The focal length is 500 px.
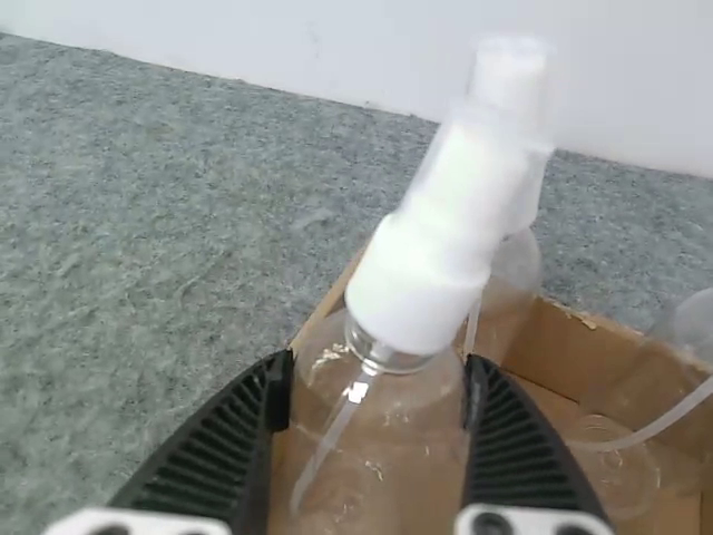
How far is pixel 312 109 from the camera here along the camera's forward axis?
1.130 ft

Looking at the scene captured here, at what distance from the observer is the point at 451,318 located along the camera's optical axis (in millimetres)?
91

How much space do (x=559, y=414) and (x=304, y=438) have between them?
0.13 meters

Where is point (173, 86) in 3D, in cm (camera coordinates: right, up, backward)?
(-13.4, 12.6, -35.0)

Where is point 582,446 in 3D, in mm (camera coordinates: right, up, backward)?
(86, -71, -201)

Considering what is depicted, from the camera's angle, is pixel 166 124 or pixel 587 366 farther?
pixel 166 124

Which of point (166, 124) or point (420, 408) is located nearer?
point (420, 408)

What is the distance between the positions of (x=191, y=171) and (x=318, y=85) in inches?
4.43

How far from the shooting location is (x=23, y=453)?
186 mm

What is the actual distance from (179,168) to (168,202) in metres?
0.03

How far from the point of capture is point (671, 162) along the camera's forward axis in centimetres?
32.1

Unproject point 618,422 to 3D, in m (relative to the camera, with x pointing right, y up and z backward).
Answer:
(0.103, -0.063, -0.206)

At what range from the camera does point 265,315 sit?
23.2cm

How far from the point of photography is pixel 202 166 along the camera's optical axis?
0.979 ft

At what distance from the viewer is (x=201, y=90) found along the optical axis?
1.146 feet

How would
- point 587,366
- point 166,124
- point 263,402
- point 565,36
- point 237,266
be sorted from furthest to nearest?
point 166,124 > point 565,36 > point 237,266 > point 587,366 > point 263,402

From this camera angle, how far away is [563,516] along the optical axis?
75 mm

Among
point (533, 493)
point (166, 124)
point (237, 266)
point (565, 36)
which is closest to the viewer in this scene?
point (533, 493)

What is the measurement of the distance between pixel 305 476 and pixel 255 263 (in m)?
0.15

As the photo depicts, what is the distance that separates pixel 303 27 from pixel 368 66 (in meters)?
0.05

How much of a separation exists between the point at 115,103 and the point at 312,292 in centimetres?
20.6

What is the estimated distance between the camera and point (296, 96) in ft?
1.16
